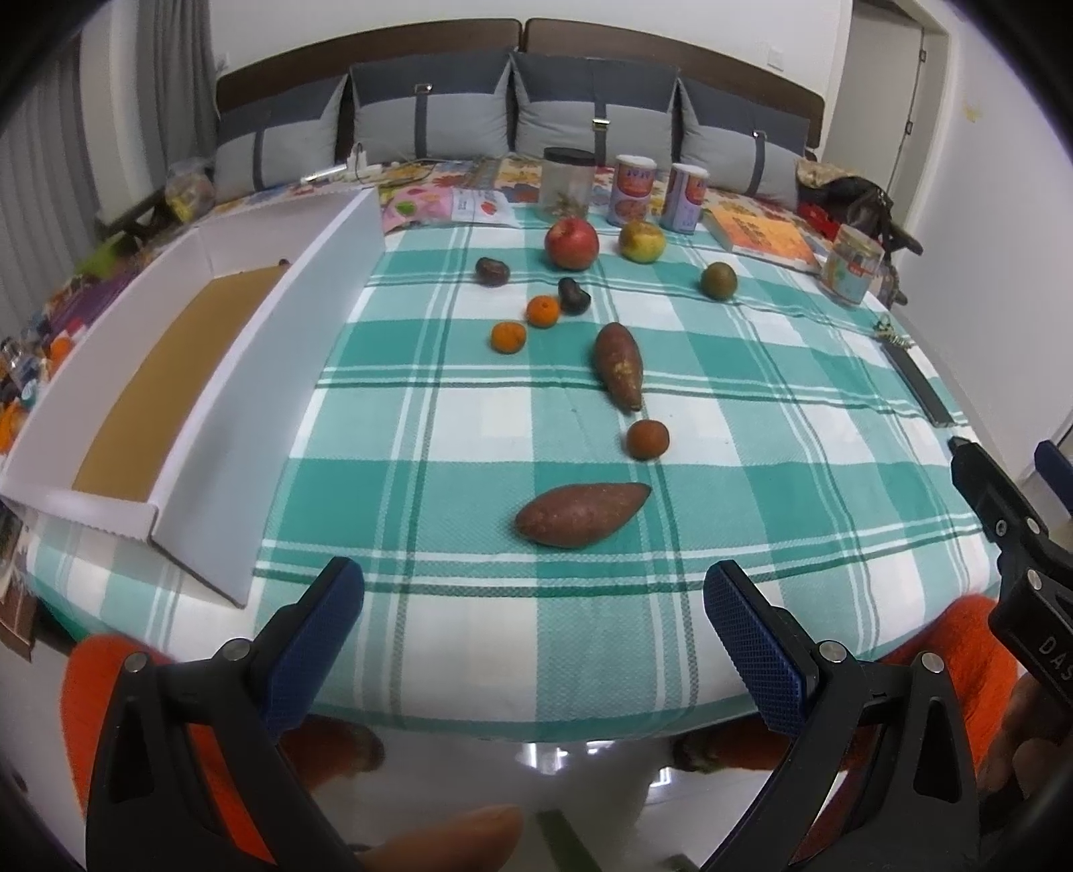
Q: Give me the direct distance from the white box near 206,507 to the red apple near 571,243.
A: 44.0 centimetres
Q: Tell me if the brown sweet potato near 571,516 is wider than 2 centimetres.
A: Yes
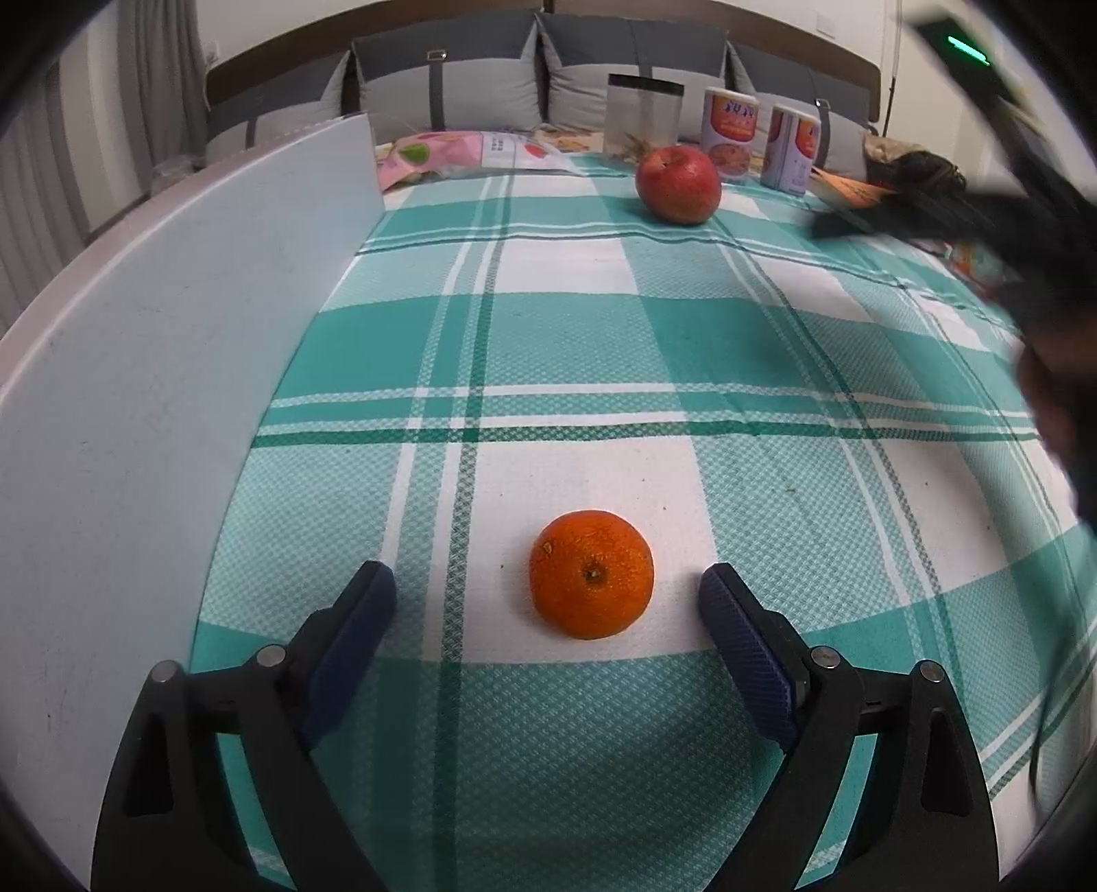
Q: Give me the direct distance from the checked cloth near 523,351 to the apple near 676,178.
A: 19.3 centimetres
Q: Tell me if the orange near 592,571 is wider than 2 centimetres.
A: Yes
